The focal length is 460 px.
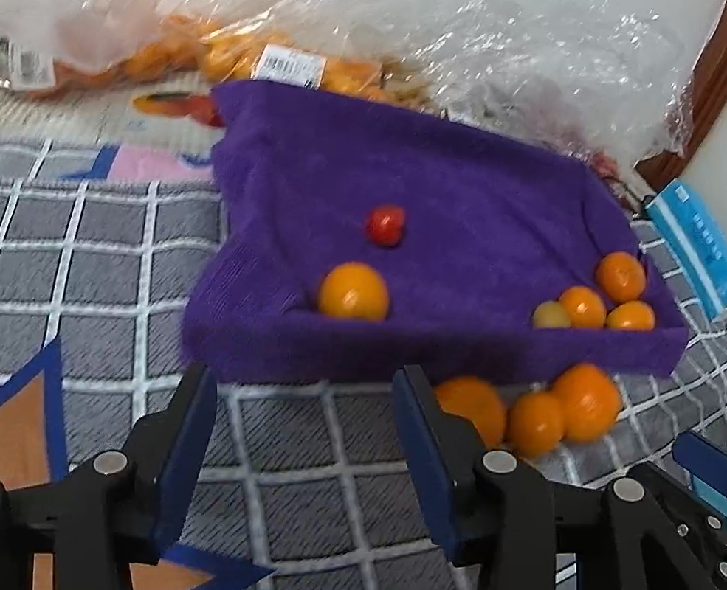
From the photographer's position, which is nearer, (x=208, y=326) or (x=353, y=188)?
(x=208, y=326)

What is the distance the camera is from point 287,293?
0.581 feet

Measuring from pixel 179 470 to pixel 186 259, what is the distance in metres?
0.150

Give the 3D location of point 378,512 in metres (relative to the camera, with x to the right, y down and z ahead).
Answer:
(0.008, 0.089, 0.172)

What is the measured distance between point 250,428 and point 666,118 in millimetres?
601

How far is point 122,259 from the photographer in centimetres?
20.0

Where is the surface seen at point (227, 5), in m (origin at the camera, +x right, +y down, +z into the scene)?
(-0.106, -0.240, 0.307)

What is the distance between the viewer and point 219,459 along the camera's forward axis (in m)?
0.160

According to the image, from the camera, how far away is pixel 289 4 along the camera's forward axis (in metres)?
0.316

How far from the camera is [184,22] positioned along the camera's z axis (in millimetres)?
324

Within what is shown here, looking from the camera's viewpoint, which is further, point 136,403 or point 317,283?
point 317,283

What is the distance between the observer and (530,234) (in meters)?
0.343

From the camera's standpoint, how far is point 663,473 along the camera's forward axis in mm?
149

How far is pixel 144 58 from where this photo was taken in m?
0.291

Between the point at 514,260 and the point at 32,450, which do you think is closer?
the point at 32,450

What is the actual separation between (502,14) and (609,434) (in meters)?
0.351

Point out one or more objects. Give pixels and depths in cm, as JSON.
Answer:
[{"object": "purple towel", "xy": [460, 177], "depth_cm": 35.8}]

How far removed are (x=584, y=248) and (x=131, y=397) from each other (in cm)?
36.1
